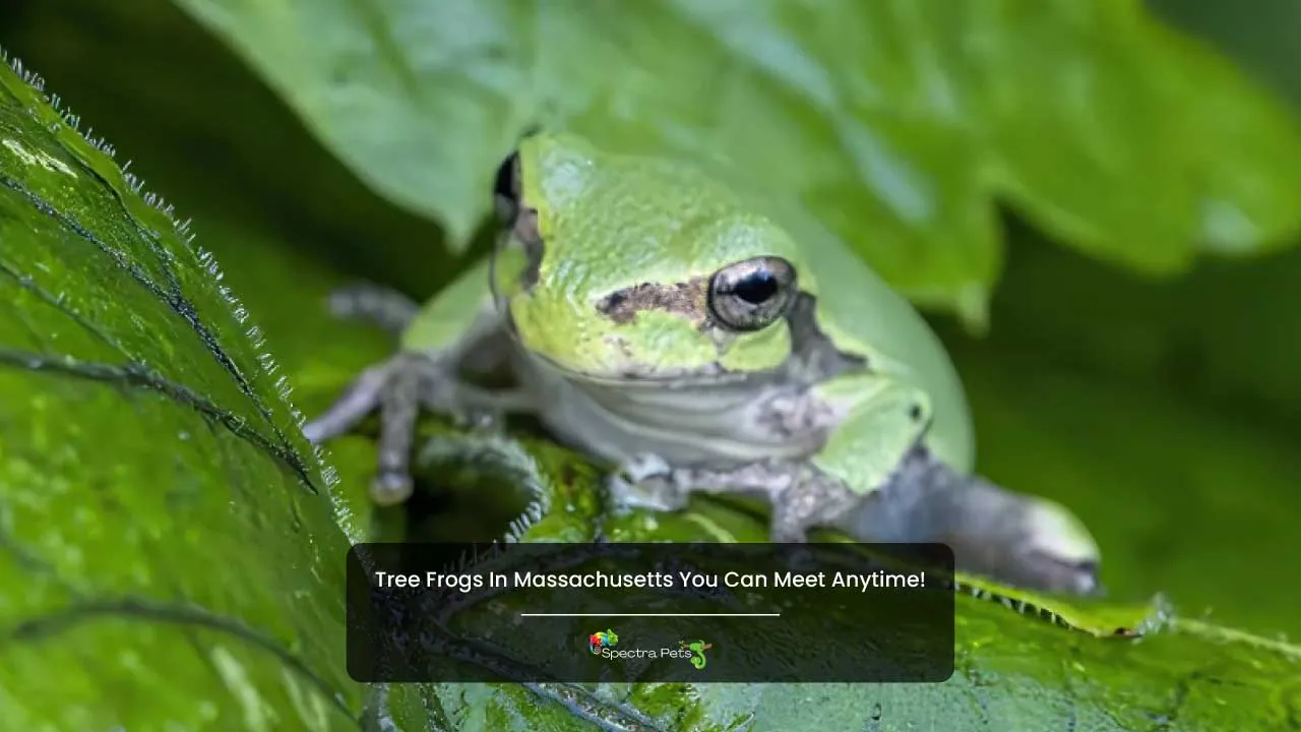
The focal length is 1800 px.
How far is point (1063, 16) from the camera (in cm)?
11.1
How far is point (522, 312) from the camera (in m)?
0.090
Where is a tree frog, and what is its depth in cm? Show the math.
Location: (701, 367)
Edge pixels: (350, 290), (1092, 543)
Span in pixels = sqrt((1092 - 350)**2 + (543 - 290)**2) = 784 px
True span ~ 4.2 cm
Depth = focal length * true span / span in pixels = 1800 * 4.2 / 784 = 9.6 cm
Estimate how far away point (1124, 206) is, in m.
0.110
